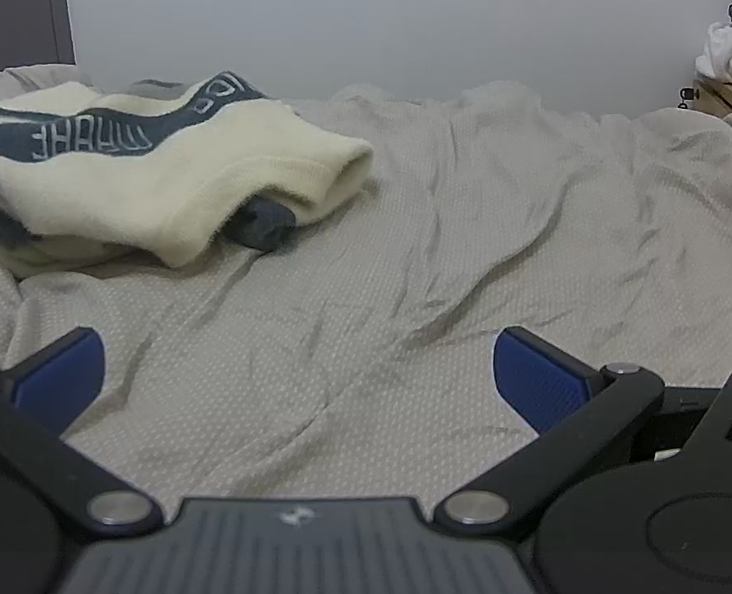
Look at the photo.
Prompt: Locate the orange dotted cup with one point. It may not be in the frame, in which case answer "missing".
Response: missing

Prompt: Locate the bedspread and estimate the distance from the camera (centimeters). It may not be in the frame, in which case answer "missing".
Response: (x=537, y=255), 46.6cm

